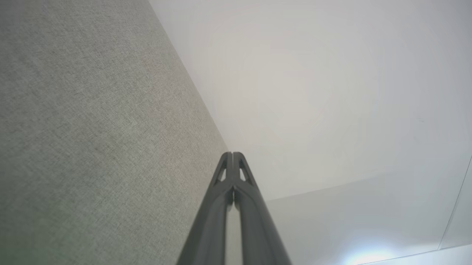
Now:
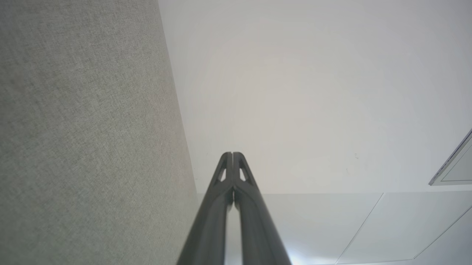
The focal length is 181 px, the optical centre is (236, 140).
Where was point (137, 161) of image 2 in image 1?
[194, 182]
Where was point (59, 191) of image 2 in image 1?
[144, 218]
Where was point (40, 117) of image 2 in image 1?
[117, 167]
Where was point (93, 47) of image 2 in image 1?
[137, 105]
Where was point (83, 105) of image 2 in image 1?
[143, 150]
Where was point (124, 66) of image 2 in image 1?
[162, 110]
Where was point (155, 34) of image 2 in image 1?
[177, 74]
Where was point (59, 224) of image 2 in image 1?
[150, 243]
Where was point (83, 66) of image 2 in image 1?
[134, 121]
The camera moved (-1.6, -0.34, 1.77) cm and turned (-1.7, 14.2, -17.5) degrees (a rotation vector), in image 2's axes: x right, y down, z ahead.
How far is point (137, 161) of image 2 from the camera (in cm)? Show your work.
Match in image 1: (194, 182)
Lens distortion: small
Corrected for the turn = (194, 182) rotated by (1.7, -14.2, 17.5) degrees = (132, 157)
Parallax in x = 132 - 137 = -5 px, too small to triangulate
Estimated depth: about 23.2 cm
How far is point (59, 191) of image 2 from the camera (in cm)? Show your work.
Match in image 1: (144, 218)
Lens distortion: too large to triangulate
Estimated depth: about 13.3 cm
